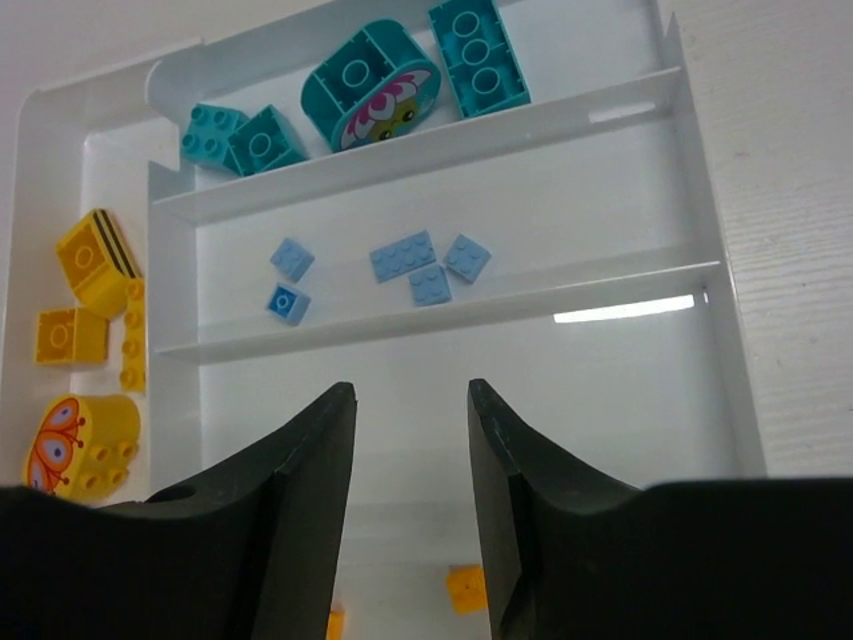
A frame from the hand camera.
Question: which direction should the gripper slide sideways so it gets closer to the small light blue brick at 291,259?
Answer: Left

Question: Is the white tray at 581,186 placed to the left of the hand? True or false?
Answer: False

Question: The small light blue lego at 413,252 is the target. Which way does the white tray at 581,186 have to move in the image to reach it, right or left?
Answer: Left

